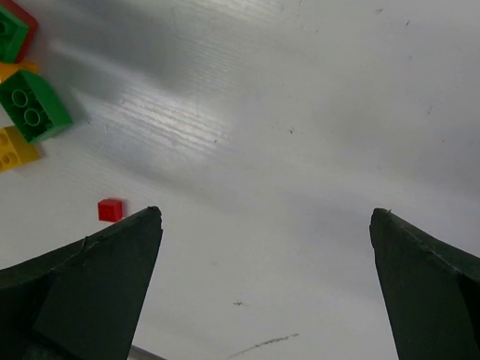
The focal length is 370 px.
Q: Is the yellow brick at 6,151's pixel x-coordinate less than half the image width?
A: Yes
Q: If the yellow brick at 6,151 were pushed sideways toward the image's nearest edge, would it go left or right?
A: Left
